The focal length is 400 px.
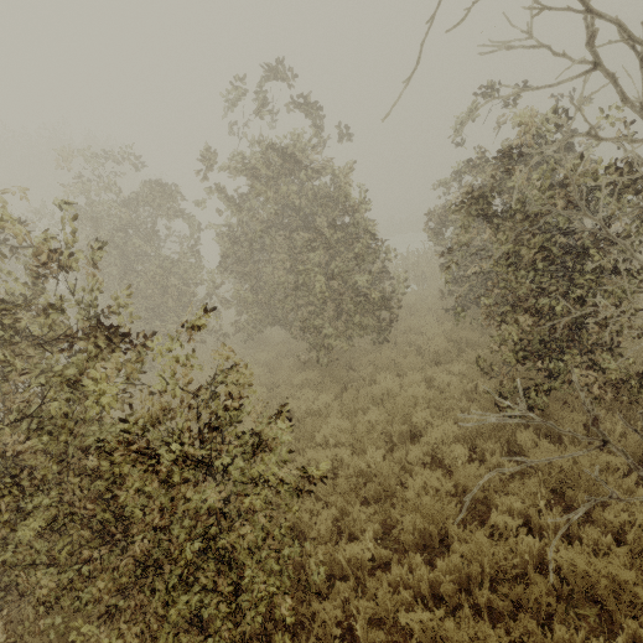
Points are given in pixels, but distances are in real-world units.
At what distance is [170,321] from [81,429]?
29.3 ft

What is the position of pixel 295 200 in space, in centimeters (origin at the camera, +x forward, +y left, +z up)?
(917, 63, 275)

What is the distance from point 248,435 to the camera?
10.3 feet

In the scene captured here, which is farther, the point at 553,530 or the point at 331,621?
the point at 553,530

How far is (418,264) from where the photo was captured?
1764cm

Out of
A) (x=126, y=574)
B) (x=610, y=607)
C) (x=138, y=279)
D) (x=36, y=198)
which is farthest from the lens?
(x=36, y=198)

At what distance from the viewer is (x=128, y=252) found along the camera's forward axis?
11949mm

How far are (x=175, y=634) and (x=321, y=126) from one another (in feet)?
31.6

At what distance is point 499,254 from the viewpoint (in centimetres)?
572

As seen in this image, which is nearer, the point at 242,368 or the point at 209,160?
the point at 242,368

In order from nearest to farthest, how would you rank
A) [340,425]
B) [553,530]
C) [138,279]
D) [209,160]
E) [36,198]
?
[553,530] → [340,425] → [209,160] → [138,279] → [36,198]

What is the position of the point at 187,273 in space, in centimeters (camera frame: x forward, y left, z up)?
(1252, 432, 153)

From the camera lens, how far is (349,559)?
4.71 metres

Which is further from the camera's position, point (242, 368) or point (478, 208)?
point (478, 208)

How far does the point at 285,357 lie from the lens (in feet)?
39.8

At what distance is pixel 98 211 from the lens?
33.8ft

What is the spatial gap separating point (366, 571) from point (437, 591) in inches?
32.6

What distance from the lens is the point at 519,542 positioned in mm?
4290

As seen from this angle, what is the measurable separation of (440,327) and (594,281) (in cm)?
517

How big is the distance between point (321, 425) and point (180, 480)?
4.82 meters

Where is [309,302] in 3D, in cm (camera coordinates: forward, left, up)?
(1049, 36, 47)

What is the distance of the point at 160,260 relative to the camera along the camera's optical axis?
12.1 m
